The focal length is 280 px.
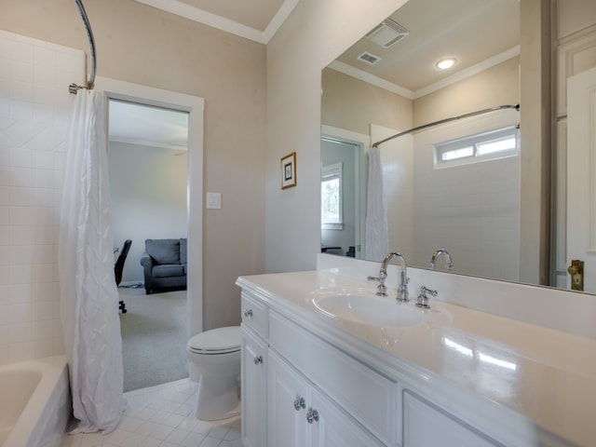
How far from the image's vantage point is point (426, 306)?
0.93 meters

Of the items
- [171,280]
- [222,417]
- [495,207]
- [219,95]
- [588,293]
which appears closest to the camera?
[588,293]

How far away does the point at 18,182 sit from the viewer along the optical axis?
5.37ft

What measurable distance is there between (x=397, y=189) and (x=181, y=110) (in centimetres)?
169

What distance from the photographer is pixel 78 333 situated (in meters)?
1.57

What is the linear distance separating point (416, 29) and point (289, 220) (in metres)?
1.30

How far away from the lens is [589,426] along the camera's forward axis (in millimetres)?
371

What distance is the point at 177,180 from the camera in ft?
18.6

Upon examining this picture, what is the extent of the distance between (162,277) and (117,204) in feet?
5.51

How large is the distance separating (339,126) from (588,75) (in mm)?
1013

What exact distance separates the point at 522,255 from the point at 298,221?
1.28m

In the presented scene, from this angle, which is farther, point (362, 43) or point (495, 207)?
point (362, 43)

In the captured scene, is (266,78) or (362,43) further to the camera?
(266,78)

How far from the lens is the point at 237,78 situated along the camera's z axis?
2.29 metres

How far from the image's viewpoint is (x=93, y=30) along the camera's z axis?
71.6 inches

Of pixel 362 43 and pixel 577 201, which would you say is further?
pixel 362 43

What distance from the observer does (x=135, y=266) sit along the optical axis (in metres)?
5.27

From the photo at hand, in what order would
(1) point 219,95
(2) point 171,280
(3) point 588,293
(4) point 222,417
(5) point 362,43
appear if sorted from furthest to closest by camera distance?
(2) point 171,280 > (1) point 219,95 > (4) point 222,417 > (5) point 362,43 > (3) point 588,293

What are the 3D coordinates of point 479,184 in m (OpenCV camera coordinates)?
(0.63, -0.14, 0.99)

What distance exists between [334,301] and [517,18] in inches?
43.6

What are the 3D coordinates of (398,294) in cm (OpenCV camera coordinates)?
(37, 26, 105)

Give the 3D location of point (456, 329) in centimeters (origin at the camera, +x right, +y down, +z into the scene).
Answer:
(41, 27, 73)

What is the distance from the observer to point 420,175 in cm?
120
